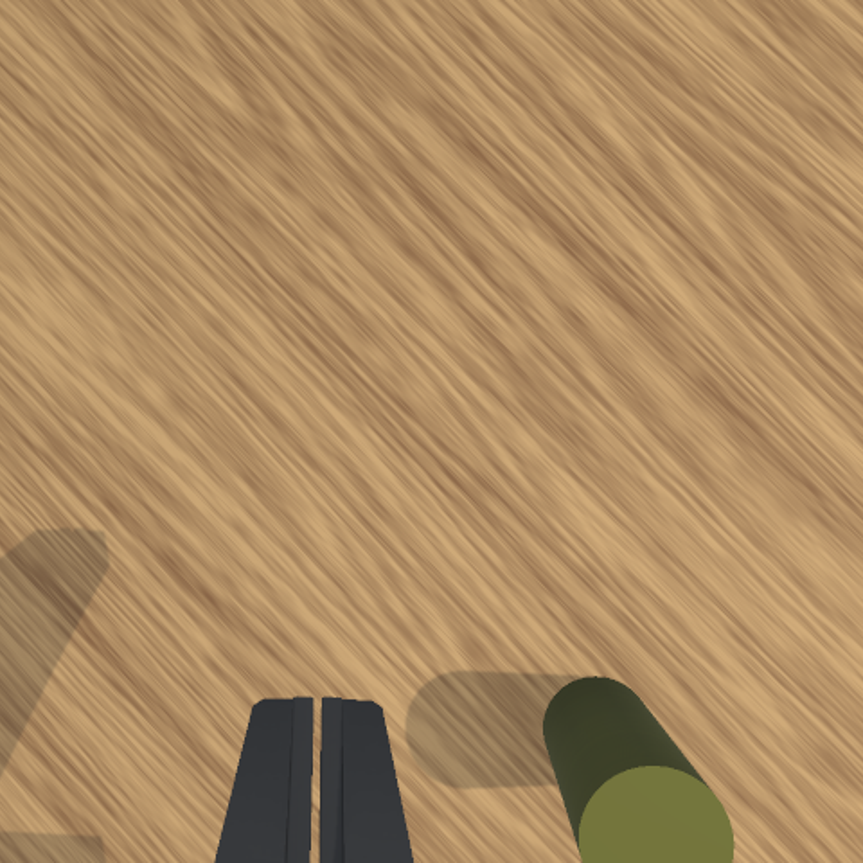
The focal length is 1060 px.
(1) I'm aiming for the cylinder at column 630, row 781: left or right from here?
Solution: right
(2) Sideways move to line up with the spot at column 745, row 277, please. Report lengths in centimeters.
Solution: 9.2 right
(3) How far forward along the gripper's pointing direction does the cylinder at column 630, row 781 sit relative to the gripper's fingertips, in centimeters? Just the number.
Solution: 4.2
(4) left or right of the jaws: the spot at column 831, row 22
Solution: right
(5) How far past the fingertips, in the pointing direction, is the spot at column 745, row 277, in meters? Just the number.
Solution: 0.142
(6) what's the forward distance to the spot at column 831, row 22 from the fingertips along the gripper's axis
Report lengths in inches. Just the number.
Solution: 6.6
